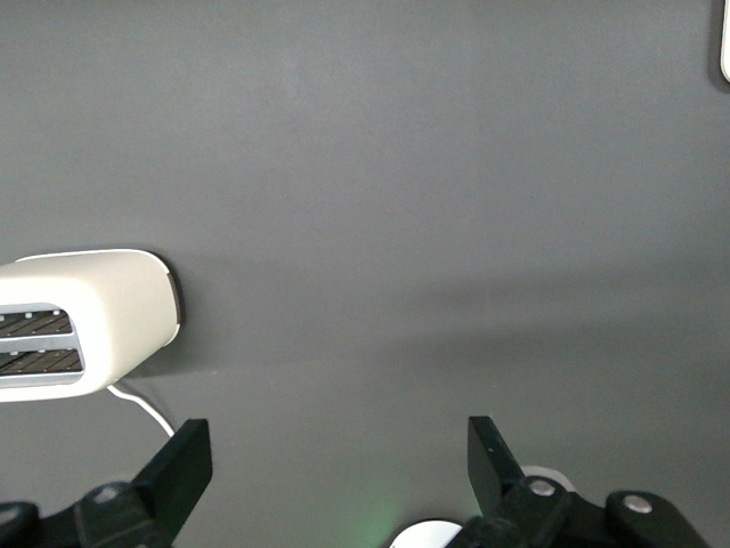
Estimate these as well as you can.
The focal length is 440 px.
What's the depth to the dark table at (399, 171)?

About 21.1 inches.

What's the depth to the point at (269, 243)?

About 22.3 inches.

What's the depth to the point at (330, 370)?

About 23.9 inches.

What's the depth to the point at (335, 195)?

About 21.5 inches.

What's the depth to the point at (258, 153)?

About 21.2 inches.

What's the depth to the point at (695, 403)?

About 23.2 inches.

